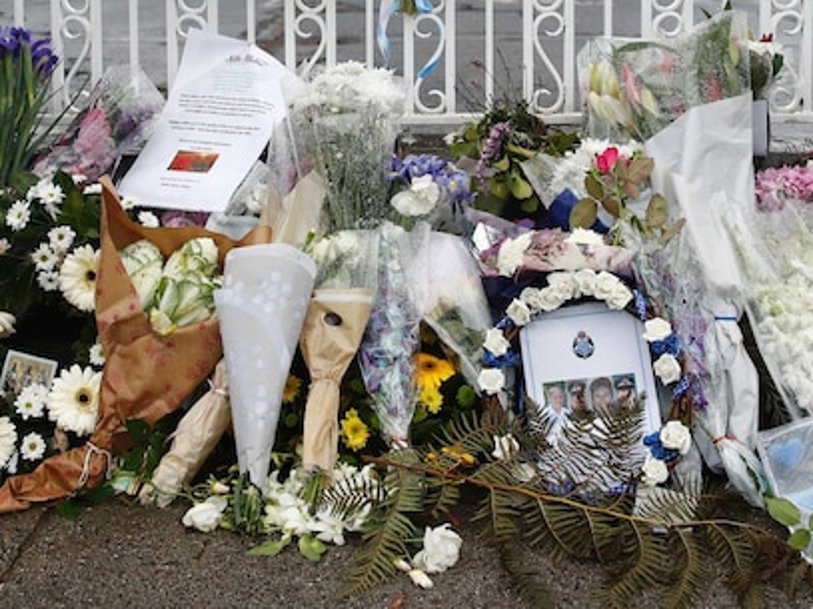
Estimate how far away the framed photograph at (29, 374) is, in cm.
364.5
